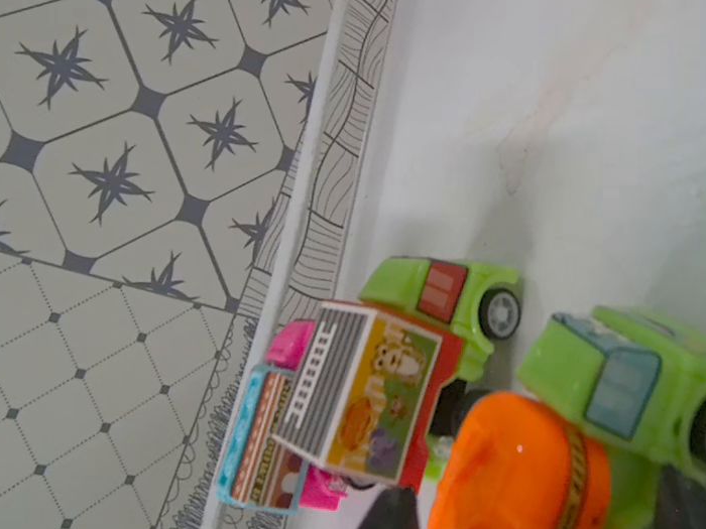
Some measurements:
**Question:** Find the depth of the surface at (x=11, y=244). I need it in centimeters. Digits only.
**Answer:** 52

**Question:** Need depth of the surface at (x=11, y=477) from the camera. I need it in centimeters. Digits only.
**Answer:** 54

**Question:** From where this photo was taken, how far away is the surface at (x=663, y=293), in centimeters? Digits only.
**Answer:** 12

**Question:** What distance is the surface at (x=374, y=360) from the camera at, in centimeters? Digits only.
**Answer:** 14

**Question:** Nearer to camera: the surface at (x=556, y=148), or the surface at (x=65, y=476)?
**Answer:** surface at (x=556, y=148)

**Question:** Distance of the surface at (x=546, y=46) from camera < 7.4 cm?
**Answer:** nope

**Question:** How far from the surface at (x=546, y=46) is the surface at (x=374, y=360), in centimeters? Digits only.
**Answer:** 9

